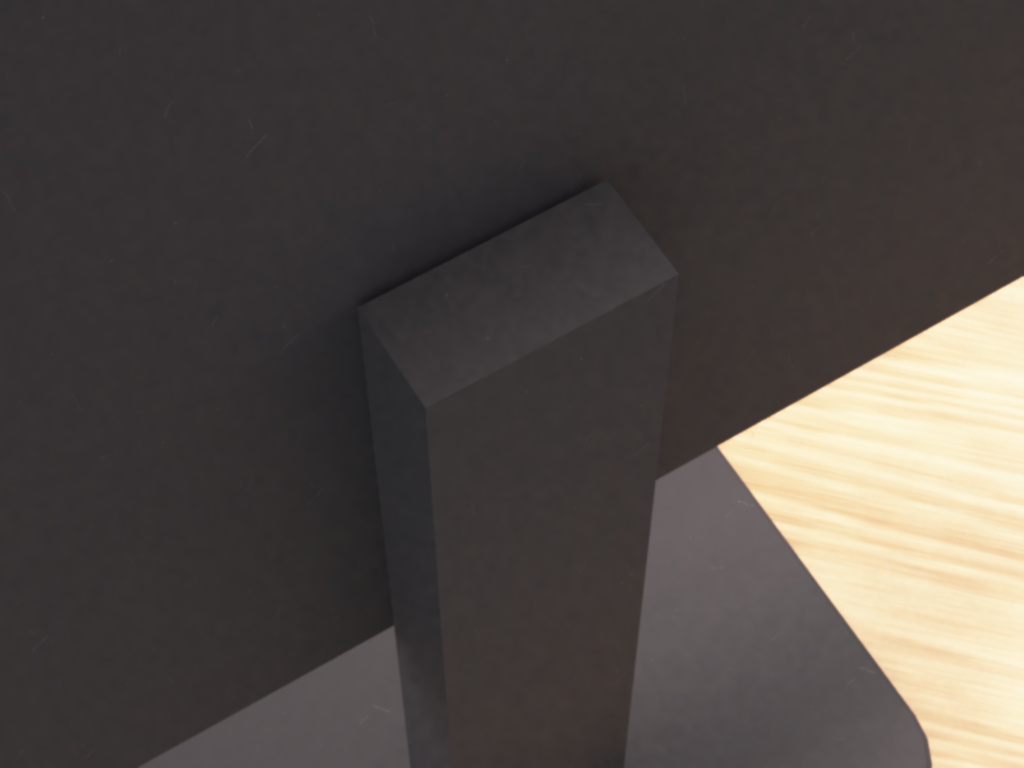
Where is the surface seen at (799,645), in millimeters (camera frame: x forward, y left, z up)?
(699, -85, -77)

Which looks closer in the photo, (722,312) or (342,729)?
(722,312)

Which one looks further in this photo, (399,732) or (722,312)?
(399,732)

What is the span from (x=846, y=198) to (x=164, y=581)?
0.560 feet

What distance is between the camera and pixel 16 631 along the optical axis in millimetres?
471

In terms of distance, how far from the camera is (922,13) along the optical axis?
1.560 feet

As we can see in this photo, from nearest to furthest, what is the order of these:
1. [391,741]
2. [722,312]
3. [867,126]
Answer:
[867,126] < [722,312] < [391,741]

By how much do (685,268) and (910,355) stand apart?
0.27 m

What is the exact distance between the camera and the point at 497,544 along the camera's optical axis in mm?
499

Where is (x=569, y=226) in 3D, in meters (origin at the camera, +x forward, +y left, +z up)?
(0.450, -0.011, 0.030)

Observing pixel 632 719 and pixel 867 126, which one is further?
pixel 632 719

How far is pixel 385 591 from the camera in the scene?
555 mm

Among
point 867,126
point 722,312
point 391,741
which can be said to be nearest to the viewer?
point 867,126

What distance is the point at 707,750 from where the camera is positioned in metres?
0.68

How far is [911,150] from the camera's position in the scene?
20.61 inches

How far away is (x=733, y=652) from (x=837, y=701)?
3.3cm

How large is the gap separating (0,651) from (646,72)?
173mm

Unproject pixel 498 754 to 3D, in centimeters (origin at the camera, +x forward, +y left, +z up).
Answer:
(60.7, 0.3, -9.5)

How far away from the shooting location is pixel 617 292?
0.44m

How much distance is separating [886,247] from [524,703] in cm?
14.3

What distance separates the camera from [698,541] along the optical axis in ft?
2.35

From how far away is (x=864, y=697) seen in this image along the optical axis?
27.20 inches

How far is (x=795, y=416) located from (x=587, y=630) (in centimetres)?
19.8
